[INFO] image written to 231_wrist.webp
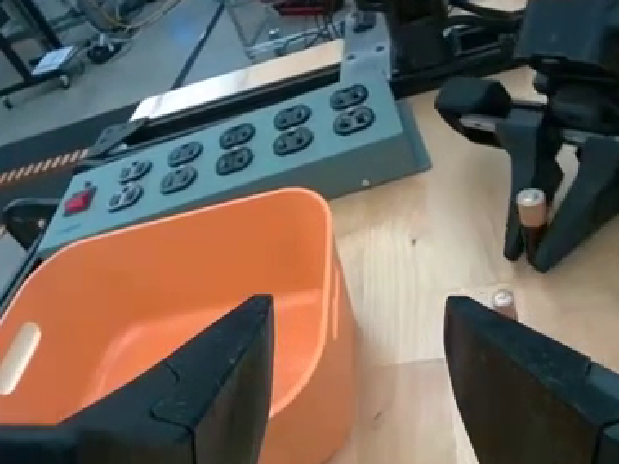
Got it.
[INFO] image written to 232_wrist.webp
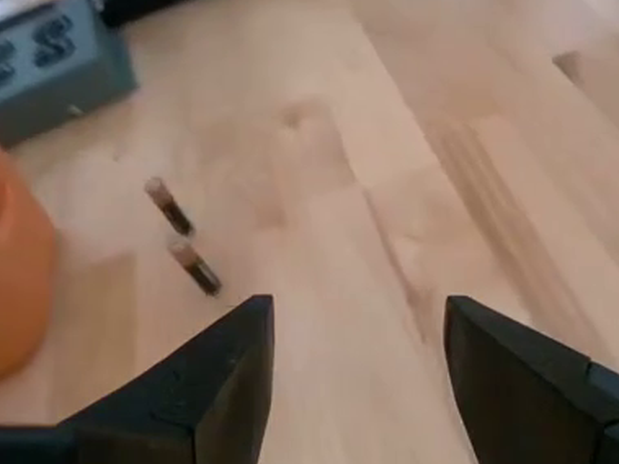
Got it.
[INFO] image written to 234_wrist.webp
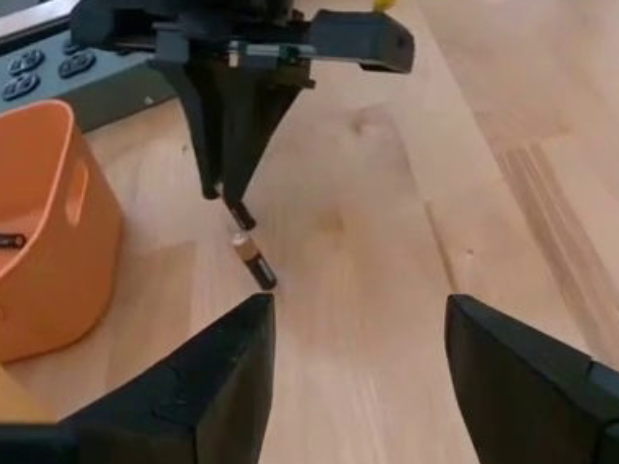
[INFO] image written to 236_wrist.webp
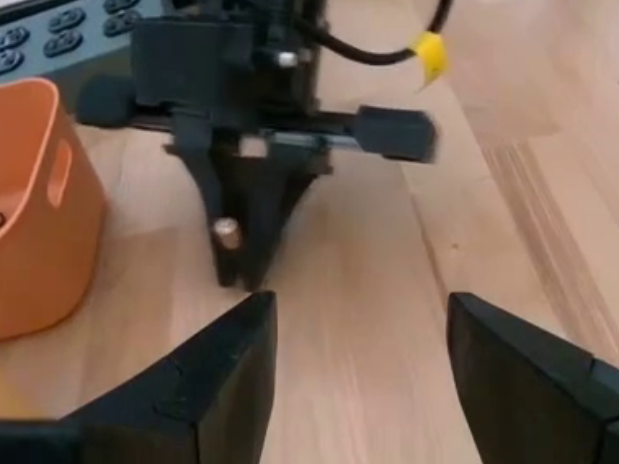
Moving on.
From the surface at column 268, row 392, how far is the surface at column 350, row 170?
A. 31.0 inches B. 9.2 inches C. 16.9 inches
B.
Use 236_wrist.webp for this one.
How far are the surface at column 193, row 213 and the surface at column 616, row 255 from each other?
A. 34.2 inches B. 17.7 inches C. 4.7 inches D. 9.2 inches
D.
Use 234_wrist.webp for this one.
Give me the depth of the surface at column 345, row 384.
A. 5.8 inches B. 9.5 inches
B.
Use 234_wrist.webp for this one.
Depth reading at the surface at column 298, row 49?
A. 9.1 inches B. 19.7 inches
A.
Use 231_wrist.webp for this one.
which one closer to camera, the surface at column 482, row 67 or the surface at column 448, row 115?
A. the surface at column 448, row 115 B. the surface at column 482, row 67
A.
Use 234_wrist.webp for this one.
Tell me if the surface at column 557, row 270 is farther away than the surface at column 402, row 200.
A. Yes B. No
B.
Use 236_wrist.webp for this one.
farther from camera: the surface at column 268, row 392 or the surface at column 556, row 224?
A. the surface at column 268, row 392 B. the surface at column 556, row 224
B.
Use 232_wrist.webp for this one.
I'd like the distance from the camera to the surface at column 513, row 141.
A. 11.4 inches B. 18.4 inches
A.
